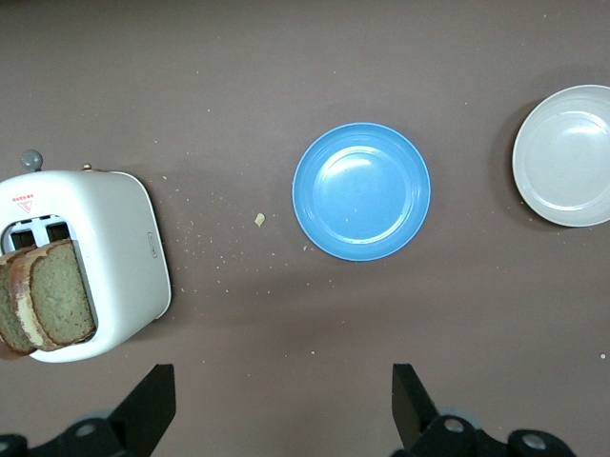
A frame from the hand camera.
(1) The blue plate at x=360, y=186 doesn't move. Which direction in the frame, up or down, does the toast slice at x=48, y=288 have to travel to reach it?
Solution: Up
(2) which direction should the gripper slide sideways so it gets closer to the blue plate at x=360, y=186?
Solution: Right
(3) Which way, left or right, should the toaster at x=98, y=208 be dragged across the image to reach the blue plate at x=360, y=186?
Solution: Right
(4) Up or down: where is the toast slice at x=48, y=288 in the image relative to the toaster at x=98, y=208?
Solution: Down
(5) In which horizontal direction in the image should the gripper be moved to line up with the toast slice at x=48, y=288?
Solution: Left
